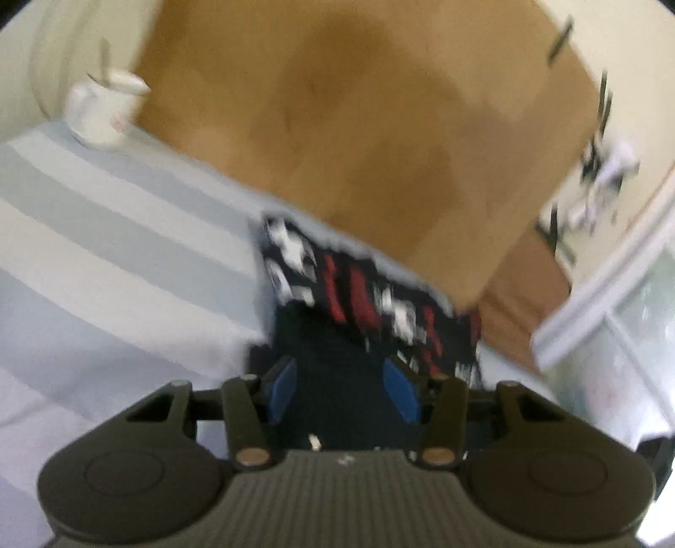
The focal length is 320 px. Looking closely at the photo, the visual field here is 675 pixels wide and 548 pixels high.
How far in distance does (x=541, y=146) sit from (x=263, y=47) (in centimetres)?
49.0

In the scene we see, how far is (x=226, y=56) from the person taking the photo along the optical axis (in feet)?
1.07

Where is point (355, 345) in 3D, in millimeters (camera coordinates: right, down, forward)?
(11, 49, 298)

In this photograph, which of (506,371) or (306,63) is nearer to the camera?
(306,63)

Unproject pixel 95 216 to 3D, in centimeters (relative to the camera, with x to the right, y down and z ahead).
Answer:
(-21.7, -6.7, 20.8)

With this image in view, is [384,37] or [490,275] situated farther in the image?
[490,275]

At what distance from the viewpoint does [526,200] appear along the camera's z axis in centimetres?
51.6

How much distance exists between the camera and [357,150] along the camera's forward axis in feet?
1.47

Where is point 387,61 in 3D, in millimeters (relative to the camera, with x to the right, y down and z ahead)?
(60, -325, 355)

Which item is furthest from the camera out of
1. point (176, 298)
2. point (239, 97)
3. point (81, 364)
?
point (239, 97)

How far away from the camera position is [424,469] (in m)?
0.06

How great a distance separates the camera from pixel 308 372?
0.24 meters

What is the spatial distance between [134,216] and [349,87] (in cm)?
32.9

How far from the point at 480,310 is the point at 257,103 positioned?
0.60m

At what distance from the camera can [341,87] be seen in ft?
1.25

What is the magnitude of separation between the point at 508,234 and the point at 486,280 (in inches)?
4.35

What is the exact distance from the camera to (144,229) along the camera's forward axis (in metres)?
0.24

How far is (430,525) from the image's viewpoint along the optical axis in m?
0.04

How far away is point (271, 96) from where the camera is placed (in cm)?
38.0

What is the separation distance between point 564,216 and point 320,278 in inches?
22.19

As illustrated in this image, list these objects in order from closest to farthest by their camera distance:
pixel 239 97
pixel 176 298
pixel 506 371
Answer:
pixel 176 298 < pixel 239 97 < pixel 506 371

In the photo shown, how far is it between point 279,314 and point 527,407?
231mm
